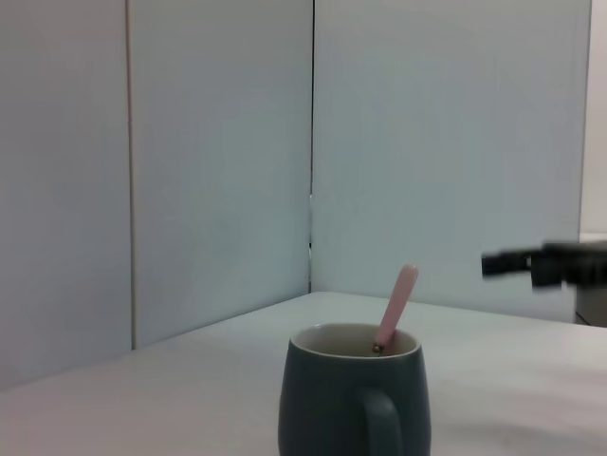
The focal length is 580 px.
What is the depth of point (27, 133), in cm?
51.6
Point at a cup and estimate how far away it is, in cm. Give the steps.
Location: (352, 391)
Edge pixels: (283, 389), (427, 389)
Span in pixels = 427 - 283 = 144 px
True span: about 8.1 cm
Depth = focal length * true span / span in pixels = 580 * 8.1 / 144 = 32.6 cm
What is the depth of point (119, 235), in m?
0.614
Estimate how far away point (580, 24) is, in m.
0.748
